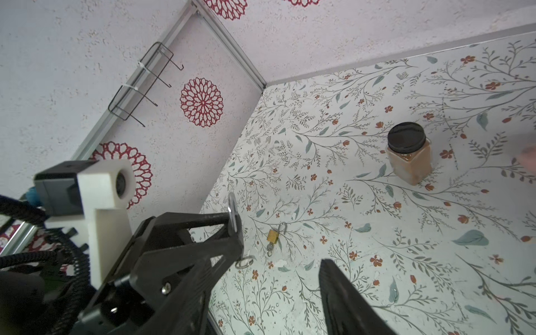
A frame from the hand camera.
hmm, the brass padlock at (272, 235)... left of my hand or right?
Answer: right
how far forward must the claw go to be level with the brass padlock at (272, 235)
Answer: 10.1 inches
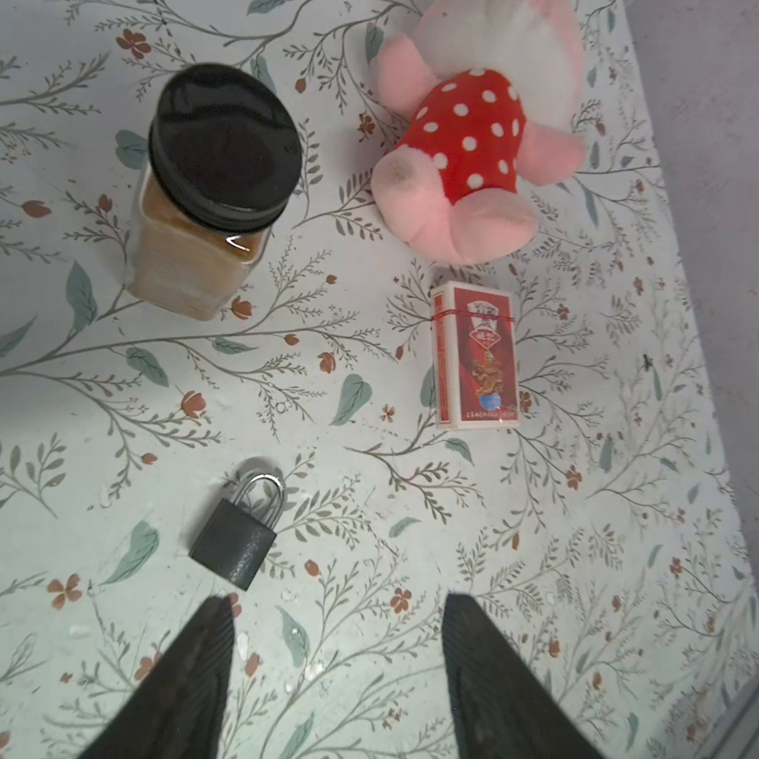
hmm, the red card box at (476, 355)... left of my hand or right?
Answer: right
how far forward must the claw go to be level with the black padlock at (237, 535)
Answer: 3.4 inches
